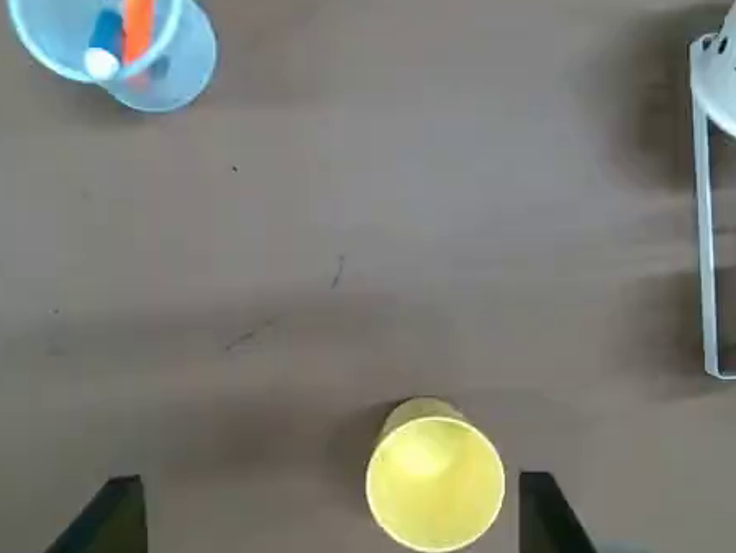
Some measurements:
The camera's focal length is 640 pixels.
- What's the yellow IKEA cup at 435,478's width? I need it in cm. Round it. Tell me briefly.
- Around 8 centimeters, I'd say.
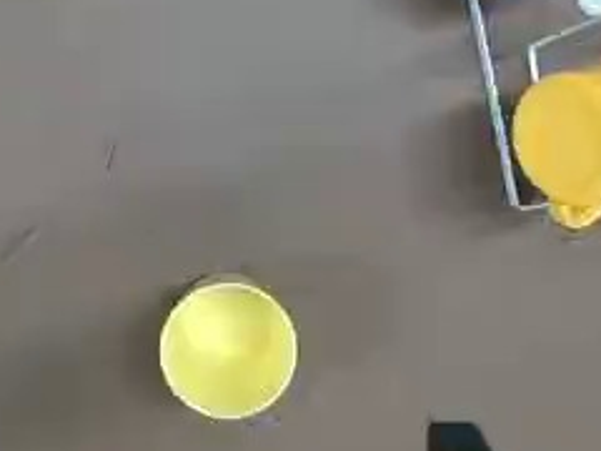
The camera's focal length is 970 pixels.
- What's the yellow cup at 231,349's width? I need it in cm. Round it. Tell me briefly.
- Around 8 centimeters, I'd say.
